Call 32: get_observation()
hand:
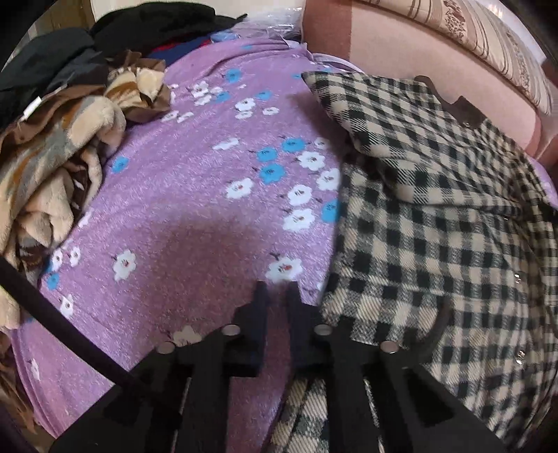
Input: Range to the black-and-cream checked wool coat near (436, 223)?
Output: 150 mm
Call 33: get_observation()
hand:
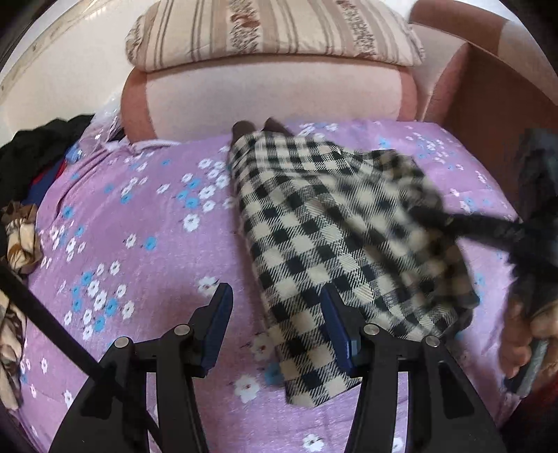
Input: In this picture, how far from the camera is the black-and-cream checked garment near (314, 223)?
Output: 194 mm
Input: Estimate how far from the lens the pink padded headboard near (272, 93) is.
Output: 395 mm
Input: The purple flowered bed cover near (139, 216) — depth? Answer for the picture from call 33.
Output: 282 mm
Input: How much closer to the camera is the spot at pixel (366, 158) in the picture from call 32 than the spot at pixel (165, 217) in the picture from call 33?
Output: 109 mm
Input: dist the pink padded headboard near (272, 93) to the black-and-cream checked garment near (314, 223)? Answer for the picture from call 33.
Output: 357 mm
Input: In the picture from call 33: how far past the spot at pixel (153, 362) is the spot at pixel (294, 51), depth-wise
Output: 270 mm
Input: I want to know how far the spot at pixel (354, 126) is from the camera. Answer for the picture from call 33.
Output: 422 mm
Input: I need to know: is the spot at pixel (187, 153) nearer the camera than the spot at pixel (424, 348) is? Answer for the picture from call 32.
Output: no
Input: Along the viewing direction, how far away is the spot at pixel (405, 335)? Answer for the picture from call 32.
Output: 110 mm
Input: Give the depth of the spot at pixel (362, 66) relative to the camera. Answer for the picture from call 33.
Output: 375 mm
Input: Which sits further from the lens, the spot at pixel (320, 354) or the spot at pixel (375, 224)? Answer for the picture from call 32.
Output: the spot at pixel (375, 224)
